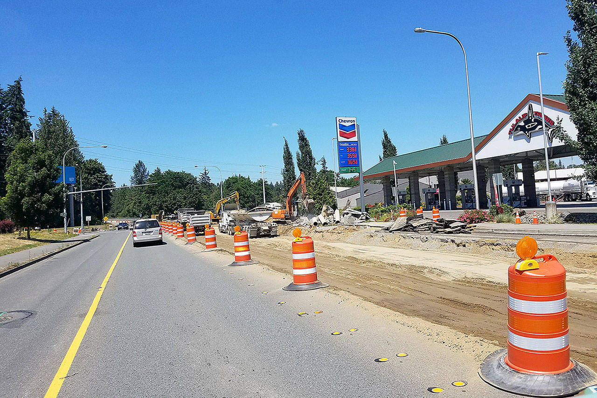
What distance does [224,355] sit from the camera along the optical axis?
5.66m

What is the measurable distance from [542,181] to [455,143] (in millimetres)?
25519

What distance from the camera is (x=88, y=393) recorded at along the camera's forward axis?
4.66 metres

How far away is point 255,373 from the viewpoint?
5.01 metres

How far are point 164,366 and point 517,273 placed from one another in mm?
4304

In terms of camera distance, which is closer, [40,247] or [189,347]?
[189,347]

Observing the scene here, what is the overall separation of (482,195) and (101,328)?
4518 centimetres

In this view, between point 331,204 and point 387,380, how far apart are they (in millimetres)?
59225

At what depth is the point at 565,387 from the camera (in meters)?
3.94

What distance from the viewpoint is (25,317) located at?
856 centimetres

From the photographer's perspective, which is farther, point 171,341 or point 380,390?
point 171,341

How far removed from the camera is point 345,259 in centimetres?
1559

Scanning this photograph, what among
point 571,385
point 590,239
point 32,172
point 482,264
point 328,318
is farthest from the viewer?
point 32,172

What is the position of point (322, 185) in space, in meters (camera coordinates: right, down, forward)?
(3.56, -2.04, 63.66)

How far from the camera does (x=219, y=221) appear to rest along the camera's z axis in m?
44.6

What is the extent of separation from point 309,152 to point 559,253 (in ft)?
208

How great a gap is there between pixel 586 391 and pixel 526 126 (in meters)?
35.0

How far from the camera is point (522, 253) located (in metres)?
4.28

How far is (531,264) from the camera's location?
4.24 metres

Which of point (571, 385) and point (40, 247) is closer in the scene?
point (571, 385)

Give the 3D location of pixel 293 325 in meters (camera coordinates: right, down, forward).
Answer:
(-0.09, 2.08, 6.93)

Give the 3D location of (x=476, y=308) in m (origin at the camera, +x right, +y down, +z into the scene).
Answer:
(3.09, 1.90, 7.32)

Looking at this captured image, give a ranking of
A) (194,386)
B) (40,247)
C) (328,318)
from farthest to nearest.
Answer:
(40,247) → (328,318) → (194,386)
